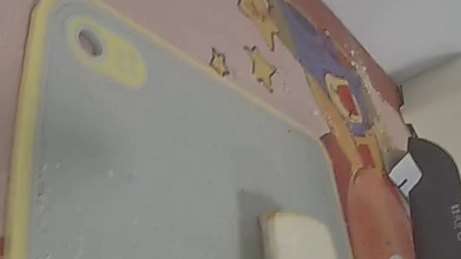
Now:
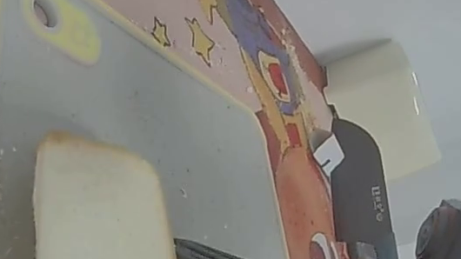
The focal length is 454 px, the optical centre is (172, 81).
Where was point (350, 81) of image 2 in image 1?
[428, 97]
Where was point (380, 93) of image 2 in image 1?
[459, 108]
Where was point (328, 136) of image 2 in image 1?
[403, 155]
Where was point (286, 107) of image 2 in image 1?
[357, 128]
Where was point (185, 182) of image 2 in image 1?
[246, 203]
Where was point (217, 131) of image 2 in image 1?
[281, 154]
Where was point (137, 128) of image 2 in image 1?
[196, 153]
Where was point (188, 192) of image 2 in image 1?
[249, 213]
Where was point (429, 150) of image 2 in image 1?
out of view
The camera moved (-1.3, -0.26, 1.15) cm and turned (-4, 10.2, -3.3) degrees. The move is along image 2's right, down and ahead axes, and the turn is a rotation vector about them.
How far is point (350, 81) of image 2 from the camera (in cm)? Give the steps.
In image 1: (428, 97)
Lens distortion: too large to triangulate
Depth ≈ 76.0 cm
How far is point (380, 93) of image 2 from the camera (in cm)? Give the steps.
In image 1: (459, 108)
Lens distortion: too large to triangulate
Depth ≈ 73.5 cm
